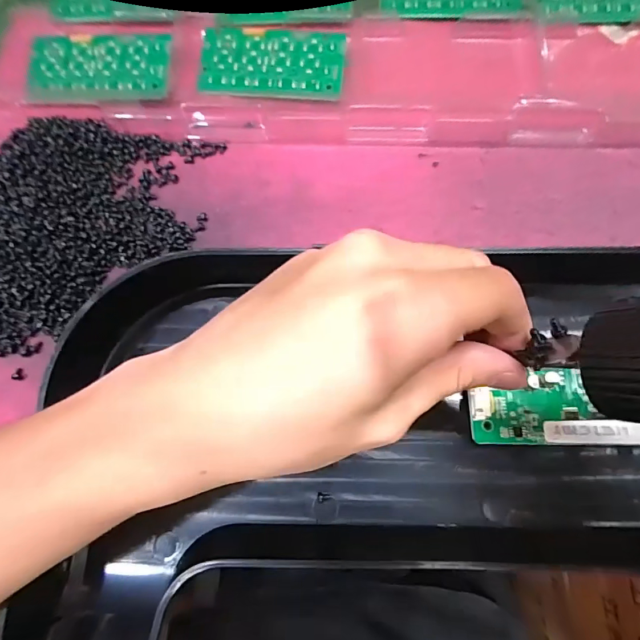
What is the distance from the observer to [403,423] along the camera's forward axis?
14.2 centimetres

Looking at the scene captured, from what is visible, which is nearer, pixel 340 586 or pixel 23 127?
pixel 23 127

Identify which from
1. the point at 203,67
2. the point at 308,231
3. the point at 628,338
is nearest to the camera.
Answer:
the point at 628,338

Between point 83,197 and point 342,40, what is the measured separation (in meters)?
0.190

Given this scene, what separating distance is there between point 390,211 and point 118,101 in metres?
0.184

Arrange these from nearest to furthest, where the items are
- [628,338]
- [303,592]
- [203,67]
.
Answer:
[628,338]
[203,67]
[303,592]

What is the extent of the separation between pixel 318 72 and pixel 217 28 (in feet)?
0.254

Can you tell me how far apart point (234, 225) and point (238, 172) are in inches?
1.40

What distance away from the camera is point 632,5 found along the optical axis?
29.1 centimetres

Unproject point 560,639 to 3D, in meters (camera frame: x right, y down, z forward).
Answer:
(0.393, 0.521, 0.701)

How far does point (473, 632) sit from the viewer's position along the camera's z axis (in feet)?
1.134

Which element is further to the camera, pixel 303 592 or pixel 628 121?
pixel 303 592

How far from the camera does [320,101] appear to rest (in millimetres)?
272

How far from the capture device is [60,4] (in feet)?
0.978

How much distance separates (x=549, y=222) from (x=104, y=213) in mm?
261

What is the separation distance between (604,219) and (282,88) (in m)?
0.211

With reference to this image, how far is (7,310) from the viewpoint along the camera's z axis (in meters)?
0.235

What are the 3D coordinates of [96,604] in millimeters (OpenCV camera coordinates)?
(-103, 131, 198)

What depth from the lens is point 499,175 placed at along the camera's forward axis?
10.29 inches

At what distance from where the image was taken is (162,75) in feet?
0.905

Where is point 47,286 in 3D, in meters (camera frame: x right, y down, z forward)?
(-0.148, -0.018, 0.234)

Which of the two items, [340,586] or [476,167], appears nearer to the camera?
[476,167]

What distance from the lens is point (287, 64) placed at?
10.91 inches
